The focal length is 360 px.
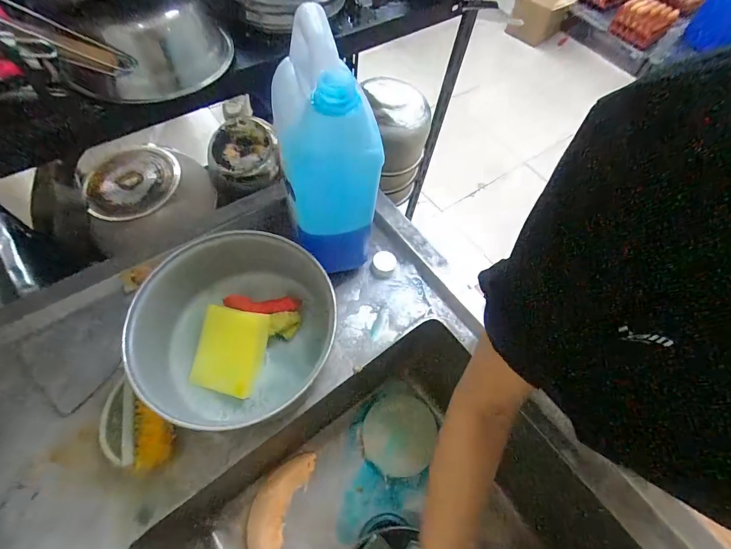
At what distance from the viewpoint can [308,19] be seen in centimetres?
37.9

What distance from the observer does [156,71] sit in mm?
463

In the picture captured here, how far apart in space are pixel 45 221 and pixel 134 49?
527mm

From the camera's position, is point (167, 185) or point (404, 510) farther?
point (167, 185)

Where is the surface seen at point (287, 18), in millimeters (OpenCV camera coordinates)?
(-113, -368, 513)

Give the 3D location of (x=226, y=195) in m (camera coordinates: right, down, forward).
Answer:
(-0.347, -0.197, 0.890)

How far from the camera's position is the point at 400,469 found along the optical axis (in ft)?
2.45

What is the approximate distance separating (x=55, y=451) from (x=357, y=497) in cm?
51.9

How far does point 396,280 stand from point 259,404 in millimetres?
283

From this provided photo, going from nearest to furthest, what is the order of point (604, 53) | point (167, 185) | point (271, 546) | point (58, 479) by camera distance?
point (58, 479), point (271, 546), point (167, 185), point (604, 53)

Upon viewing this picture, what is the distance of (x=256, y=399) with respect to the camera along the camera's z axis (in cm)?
47.5

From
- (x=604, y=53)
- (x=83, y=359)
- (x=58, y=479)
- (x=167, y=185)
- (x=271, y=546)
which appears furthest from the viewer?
(x=604, y=53)

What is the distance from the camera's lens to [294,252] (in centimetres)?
48.4

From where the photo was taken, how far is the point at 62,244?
74.4 centimetres

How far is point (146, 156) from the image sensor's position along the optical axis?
0.80 metres

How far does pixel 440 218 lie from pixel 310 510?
146.0 cm

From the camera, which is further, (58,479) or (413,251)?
(413,251)

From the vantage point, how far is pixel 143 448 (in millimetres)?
426

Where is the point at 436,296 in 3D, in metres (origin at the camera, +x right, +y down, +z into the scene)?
(0.120, 0.037, 0.596)

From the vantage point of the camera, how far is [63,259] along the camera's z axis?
0.74 m

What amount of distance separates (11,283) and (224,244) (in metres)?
0.54

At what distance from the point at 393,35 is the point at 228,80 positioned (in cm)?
29.5

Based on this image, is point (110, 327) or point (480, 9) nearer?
point (110, 327)
